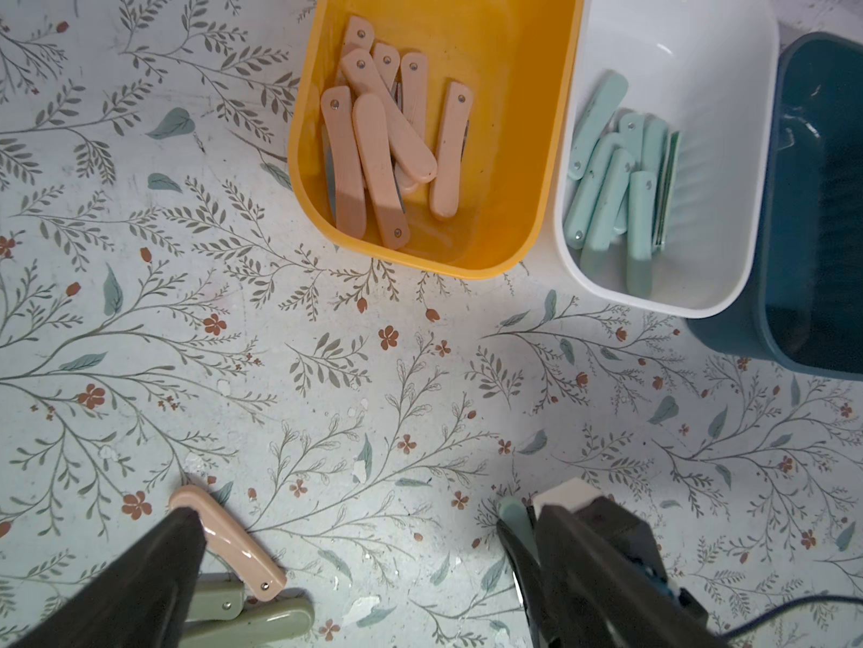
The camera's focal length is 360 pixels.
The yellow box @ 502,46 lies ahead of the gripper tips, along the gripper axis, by 0.294 meters.
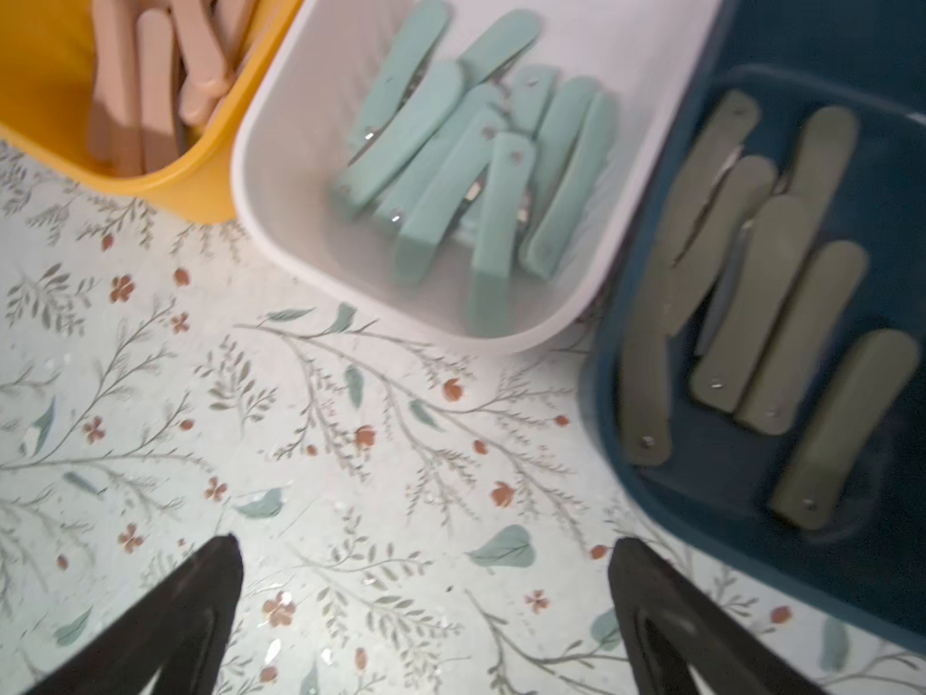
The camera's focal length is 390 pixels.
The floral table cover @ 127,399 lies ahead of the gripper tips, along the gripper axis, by 0.129 meters.
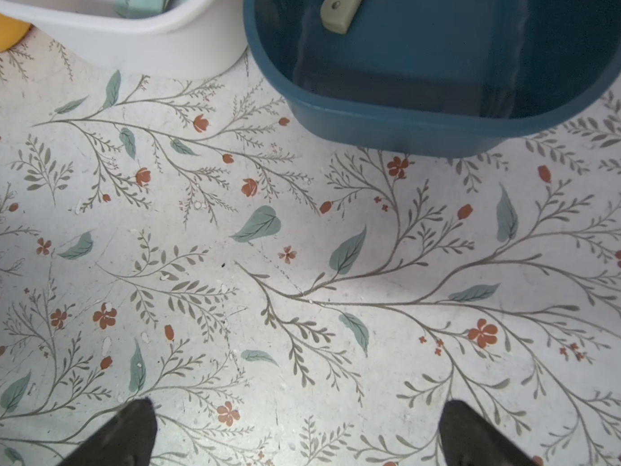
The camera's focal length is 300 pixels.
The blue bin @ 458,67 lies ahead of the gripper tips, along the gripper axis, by 0.155 meters.
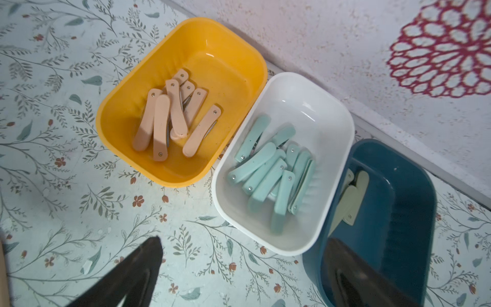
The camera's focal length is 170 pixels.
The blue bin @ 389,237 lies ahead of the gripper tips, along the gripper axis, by 0.153 meters.
